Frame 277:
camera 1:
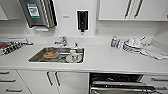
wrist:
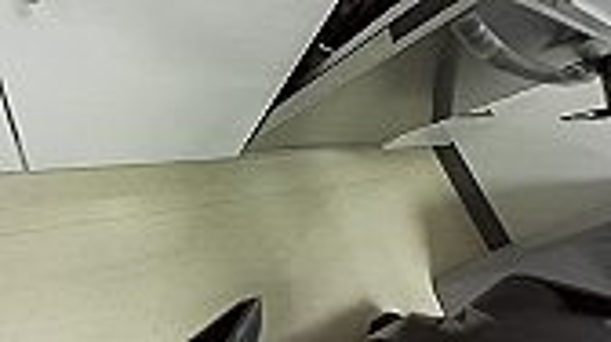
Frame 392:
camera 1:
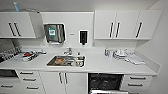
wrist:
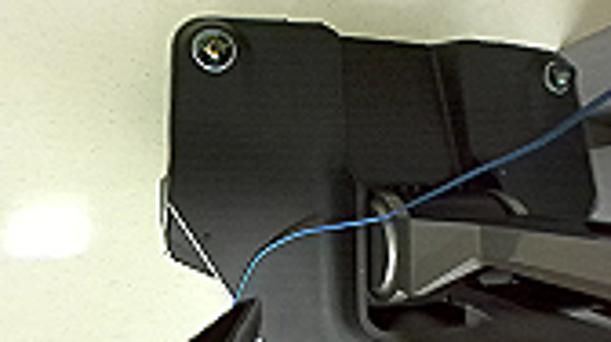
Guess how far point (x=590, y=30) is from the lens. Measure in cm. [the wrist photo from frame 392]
93.8
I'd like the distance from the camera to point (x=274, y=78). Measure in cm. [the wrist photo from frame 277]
68.5
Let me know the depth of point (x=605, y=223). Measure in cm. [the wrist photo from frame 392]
22.7
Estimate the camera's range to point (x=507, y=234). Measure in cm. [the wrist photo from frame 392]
23.3
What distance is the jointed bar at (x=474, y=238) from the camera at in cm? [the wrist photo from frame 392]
26.1
